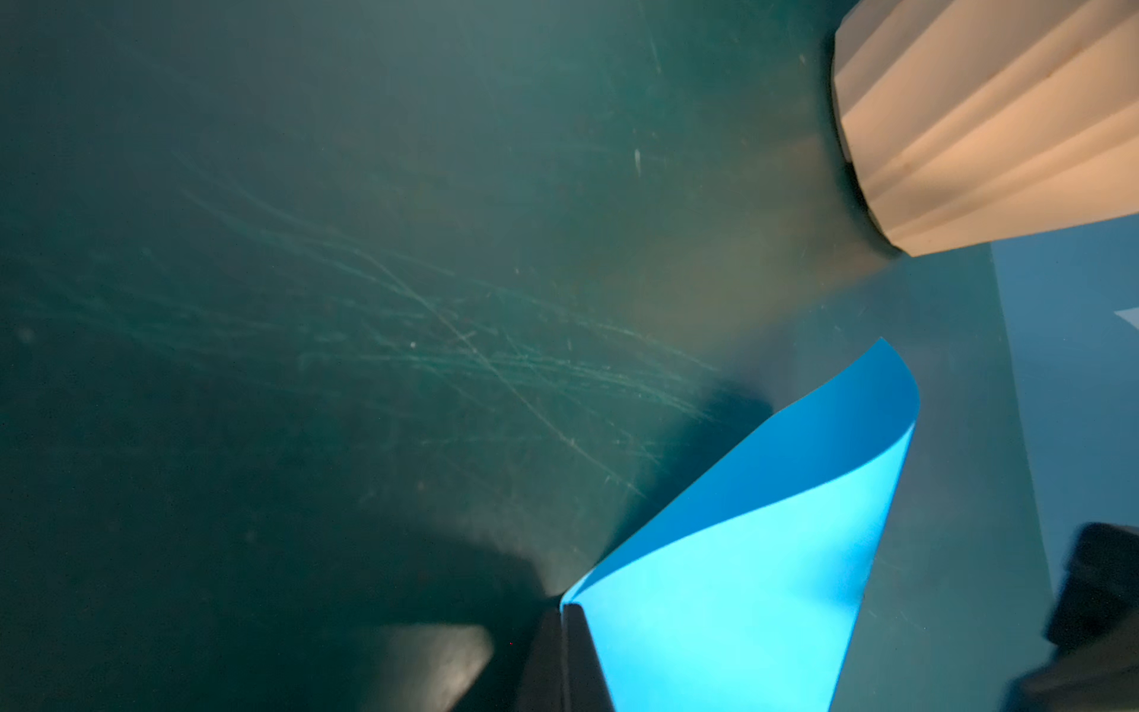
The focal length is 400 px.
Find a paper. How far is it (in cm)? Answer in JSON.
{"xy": [721, 601], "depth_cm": 11.6}
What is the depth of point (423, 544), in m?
0.085
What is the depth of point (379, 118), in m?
0.090
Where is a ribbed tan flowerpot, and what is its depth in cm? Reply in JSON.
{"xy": [986, 95], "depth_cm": 17.2}
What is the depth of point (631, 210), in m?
0.130
